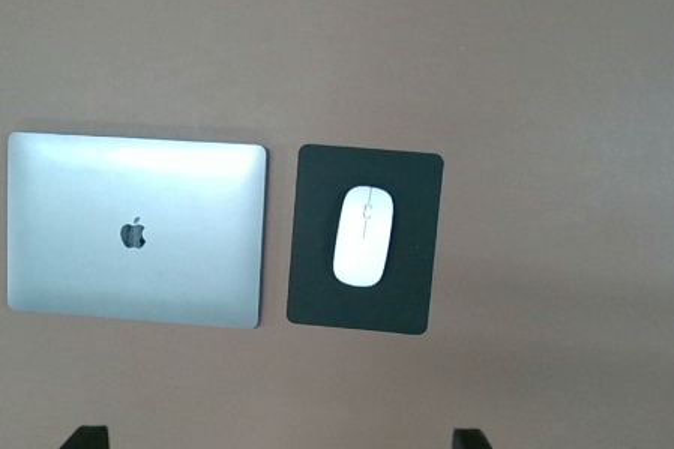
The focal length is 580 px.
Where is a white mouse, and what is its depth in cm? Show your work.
Pixel: (364, 232)
Endpoints: (355, 286), (371, 187)
Span in the image = √((371 - 355)² + (286 - 187)²) = 100 px
Physical span ≈ 11.3 cm
Depth = focal length · physical span / span in the image = 580 · 11.3 / 100 = 65.5 cm
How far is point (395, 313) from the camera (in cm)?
67.7
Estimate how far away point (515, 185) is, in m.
0.66
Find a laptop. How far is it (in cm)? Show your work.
Pixel: (134, 229)
Endpoints: (8, 223), (261, 237)
Span in the image = √((261 - 8)² + (237 - 223)²) = 253 px
Physical span ≈ 30.4 cm
Depth = focal length · physical span / span in the image = 580 · 30.4 / 253 = 69.7 cm
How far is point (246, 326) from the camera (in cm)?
68.2
